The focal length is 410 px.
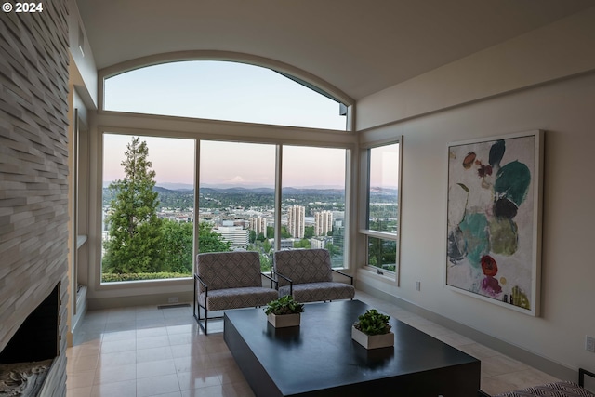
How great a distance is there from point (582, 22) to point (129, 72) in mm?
5154

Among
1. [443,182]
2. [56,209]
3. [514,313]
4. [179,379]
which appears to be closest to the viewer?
[56,209]

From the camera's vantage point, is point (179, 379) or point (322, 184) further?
point (322, 184)

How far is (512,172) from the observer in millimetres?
4016

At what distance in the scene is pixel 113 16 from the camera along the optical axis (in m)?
4.19

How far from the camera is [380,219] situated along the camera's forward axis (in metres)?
6.42

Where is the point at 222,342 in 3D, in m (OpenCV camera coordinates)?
(-0.78, 1.51, 4.28)

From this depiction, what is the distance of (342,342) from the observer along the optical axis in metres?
3.34

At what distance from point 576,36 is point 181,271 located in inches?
208

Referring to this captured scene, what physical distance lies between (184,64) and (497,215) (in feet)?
14.9

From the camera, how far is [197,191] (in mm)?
5906

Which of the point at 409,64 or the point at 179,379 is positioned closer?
the point at 179,379

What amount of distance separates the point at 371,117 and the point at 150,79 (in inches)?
128

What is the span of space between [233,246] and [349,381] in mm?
3826

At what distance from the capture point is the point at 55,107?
2.38 meters

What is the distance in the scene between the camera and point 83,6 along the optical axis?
12.3ft

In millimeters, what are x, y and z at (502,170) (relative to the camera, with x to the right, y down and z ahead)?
(2068, -281, 4133)

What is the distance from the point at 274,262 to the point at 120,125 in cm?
276

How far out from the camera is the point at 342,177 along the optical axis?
22.7 ft

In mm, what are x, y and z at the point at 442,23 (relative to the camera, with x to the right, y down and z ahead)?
(1446, -1749, 4098)

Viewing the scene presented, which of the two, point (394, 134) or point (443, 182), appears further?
point (394, 134)

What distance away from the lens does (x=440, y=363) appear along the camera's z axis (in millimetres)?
2961

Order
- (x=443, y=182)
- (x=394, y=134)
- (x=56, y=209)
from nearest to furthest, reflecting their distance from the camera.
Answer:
(x=56, y=209) → (x=443, y=182) → (x=394, y=134)
